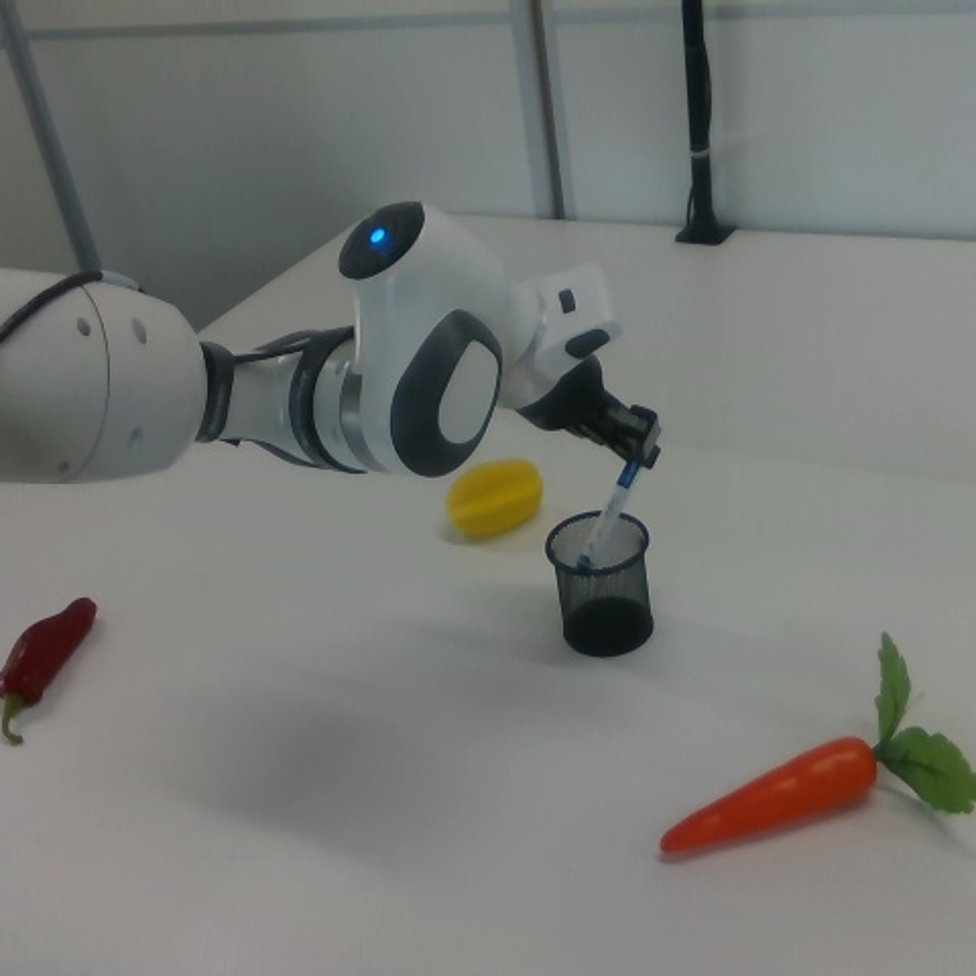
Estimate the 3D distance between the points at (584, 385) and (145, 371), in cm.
39.8
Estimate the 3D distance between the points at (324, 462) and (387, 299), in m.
0.137
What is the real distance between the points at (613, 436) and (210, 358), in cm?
35.0
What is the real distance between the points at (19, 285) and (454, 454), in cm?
30.6
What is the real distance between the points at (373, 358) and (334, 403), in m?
0.044
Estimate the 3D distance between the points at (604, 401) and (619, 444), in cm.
6.2
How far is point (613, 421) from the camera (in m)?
0.976
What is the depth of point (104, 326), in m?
0.624
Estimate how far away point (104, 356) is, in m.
0.623
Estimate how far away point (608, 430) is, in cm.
99.9
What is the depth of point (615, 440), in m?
1.016
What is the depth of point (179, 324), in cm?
66.1
